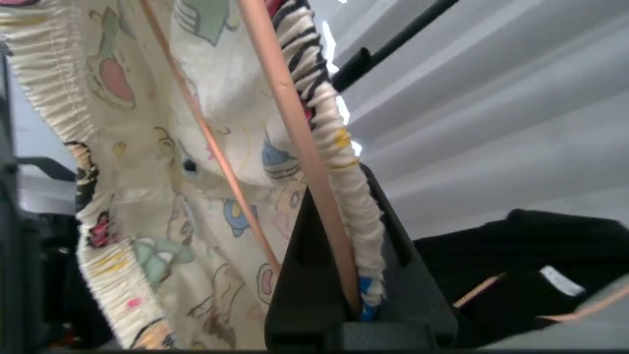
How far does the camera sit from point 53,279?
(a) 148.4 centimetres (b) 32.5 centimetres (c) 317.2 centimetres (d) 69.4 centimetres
d

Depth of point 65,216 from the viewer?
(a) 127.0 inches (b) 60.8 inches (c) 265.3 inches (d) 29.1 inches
d

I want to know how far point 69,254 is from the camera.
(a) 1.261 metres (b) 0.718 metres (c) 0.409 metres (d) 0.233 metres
b

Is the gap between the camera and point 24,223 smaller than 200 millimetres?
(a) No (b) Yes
a

